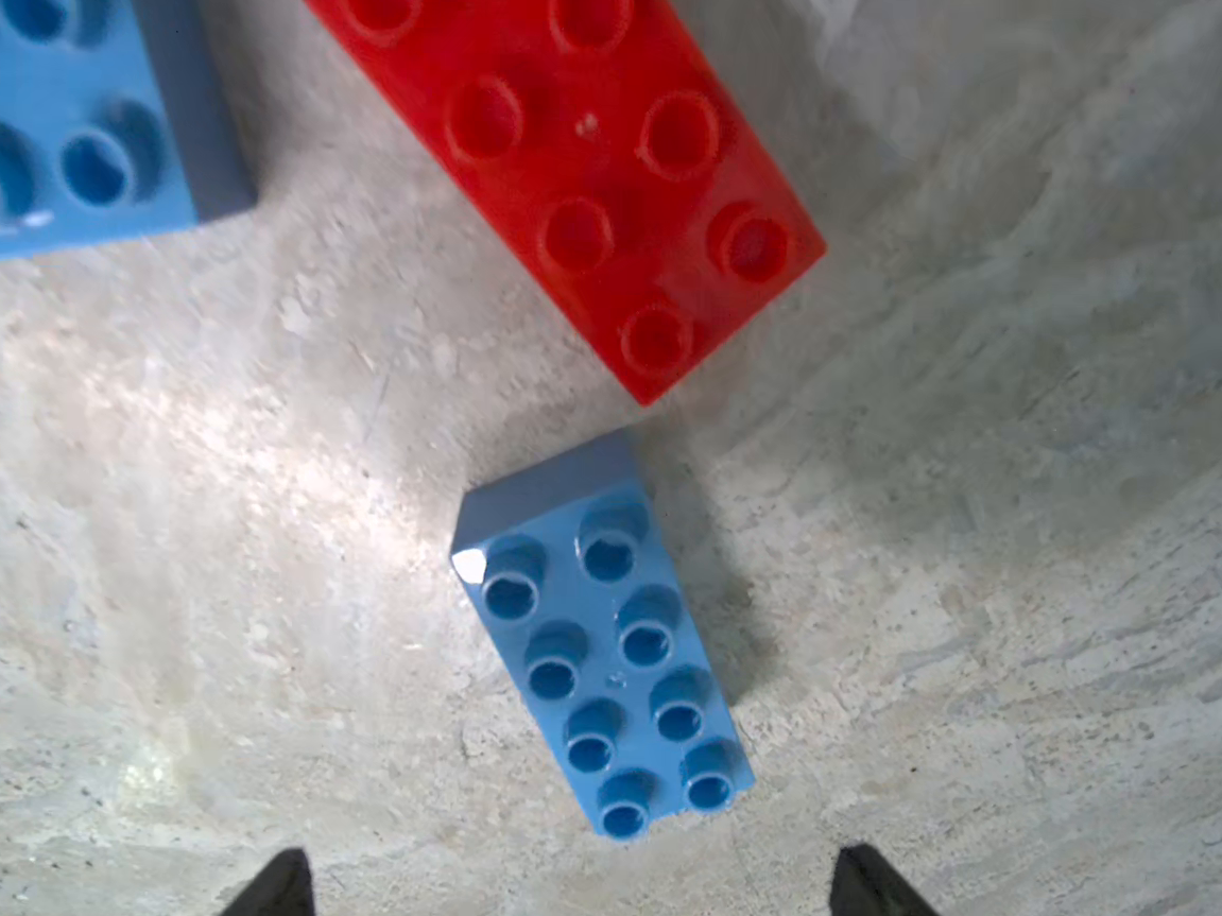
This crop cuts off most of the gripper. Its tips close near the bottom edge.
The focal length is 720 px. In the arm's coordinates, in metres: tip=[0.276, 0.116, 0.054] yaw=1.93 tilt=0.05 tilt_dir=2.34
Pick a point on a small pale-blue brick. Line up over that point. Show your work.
Small pale-blue brick: pixel (611, 667)
Where the gripper would land: (559, 735)
Offset right in the image ≈ 0.008 m
Offset up in the image ≈ 0.010 m
Image right, in the arm's axes = (cos(yaw), sin(yaw)) = (cos(1.93), sin(1.93)) = (-0.352, 0.936)
Image up, in the arm's axes = (-sin(yaw), cos(yaw)) = (-0.936, -0.352)
Move = offset right · image right + offset up · image up = 0.008 · (-0.352, 0.936) + 0.010 · (-0.936, -0.352) = (-0.012, 0.004) m
New position = tip + move = (0.276, 0.116) + (-0.012, 0.004) = (0.264, 0.120) m
Distance to move = √((-0.012)² + 0.004²) = 0.013 m
Lined up before moving (within 0.02 m)? 0.013 < 0.02, so yes
